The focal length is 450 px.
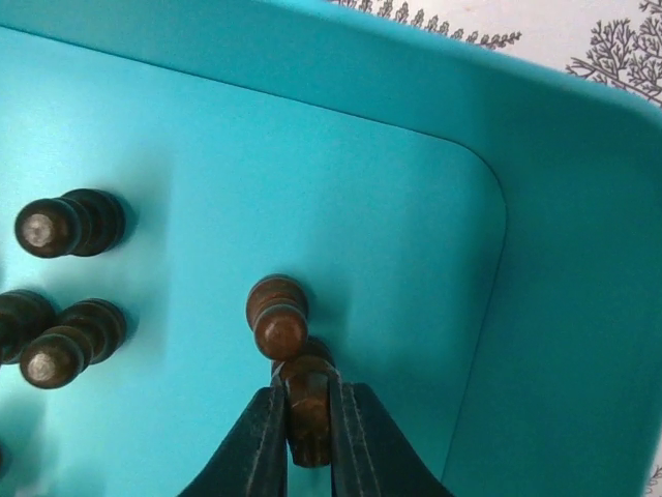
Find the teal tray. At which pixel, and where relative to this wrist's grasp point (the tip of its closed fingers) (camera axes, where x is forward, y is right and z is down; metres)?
(580,259), offset (-0.005, 0.052, -0.033)

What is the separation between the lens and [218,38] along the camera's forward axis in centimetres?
7.5

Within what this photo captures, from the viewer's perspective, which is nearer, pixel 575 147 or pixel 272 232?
pixel 575 147

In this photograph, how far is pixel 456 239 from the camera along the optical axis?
11.9 cm

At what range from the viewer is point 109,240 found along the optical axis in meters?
0.098

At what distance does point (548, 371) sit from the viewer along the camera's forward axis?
0.093 m

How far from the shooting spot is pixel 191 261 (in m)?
0.109

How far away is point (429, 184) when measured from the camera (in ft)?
0.383

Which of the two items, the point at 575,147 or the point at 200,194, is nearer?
the point at 575,147

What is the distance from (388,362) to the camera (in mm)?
120

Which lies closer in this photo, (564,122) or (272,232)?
(564,122)

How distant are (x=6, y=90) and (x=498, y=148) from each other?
0.114 meters

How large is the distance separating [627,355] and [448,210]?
54mm

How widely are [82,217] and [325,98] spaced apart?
58 mm

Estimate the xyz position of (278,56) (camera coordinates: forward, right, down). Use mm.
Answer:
(79, -9, -34)

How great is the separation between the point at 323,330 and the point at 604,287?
6.3 cm

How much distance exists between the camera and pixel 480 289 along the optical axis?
0.122 metres

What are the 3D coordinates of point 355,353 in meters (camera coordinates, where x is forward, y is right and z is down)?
(0.118, 0.006, 0.028)
